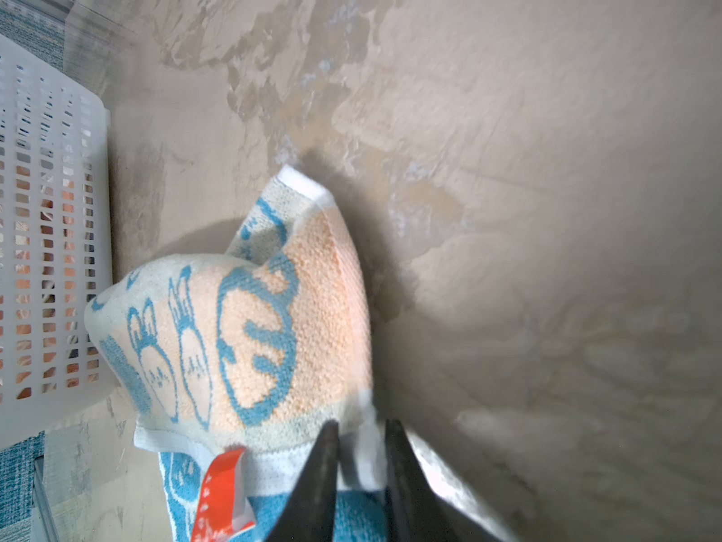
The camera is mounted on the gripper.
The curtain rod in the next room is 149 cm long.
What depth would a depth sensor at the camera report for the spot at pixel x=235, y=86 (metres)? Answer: 0.173 m
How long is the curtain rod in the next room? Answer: The curtain rod is 149 cm long.
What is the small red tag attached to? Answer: The patterned towel
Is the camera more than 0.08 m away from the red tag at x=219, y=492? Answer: yep
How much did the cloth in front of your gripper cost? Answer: I can't tell its price from a photo.
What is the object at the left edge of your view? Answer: A white plastic basket
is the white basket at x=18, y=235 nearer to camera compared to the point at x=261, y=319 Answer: nope
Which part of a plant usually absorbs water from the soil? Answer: The roots
